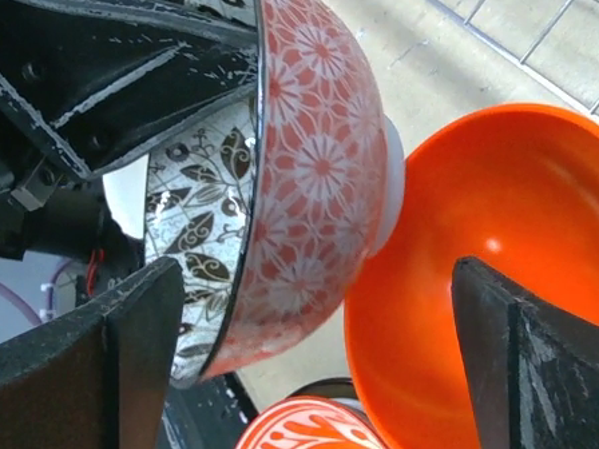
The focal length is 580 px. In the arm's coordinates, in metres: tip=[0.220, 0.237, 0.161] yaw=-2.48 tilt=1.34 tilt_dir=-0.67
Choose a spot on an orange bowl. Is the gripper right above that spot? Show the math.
Orange bowl: pixel (531, 197)
Going straight down, the gripper lands at: (561, 325)
Gap right in the image: about 0.024 m (measured parallel to the ground, though from here the point appears left of the landing spot)
Gap up in the image: about 0.033 m
Image right, in the arm's axes = (cos(yaw), sin(yaw)) = (cos(-2.48), sin(-2.48)) = (-0.789, -0.614)
Image up, in the arm's axes = (-sin(yaw), cos(yaw)) = (0.614, -0.789)
Move = gap right * image right + gap up * image up = 0.024 * (-0.789, -0.614) + 0.033 * (0.614, -0.789) = (0.001, -0.041) m
Goal = tip + move = (0.220, 0.237) + (0.001, -0.041) = (0.221, 0.196) m
Length of the move = sqrt(0.001^2 + (-0.041)^2) = 0.041 m
Lined up (within 0.02 m)? 0.041 >= 0.02, so no
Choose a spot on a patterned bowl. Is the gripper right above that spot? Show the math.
Patterned bowl: pixel (276, 185)
Going straight down, the gripper lands at: (561, 325)
Gap right in the image: about 0.026 m (measured parallel to the ground, though from here the point appears left of the landing spot)
Gap up in the image: about 0.005 m
Image right, in the arm's axes = (cos(yaw), sin(yaw)) = (cos(-2.48), sin(-2.48)) = (-0.789, -0.614)
Image up, in the arm's axes = (-sin(yaw), cos(yaw)) = (0.614, -0.789)
Move = gap right * image right + gap up * image up = 0.026 * (-0.789, -0.614) + 0.005 * (0.614, -0.789) = (-0.017, -0.020) m
Goal = tip + move = (0.220, 0.237) + (-0.017, -0.020) = (0.203, 0.217) m
Length of the move = sqrt((-0.017)^2 + (-0.020)^2) = 0.026 m
Lined up (within 0.02 m)? 0.026 >= 0.02, so no
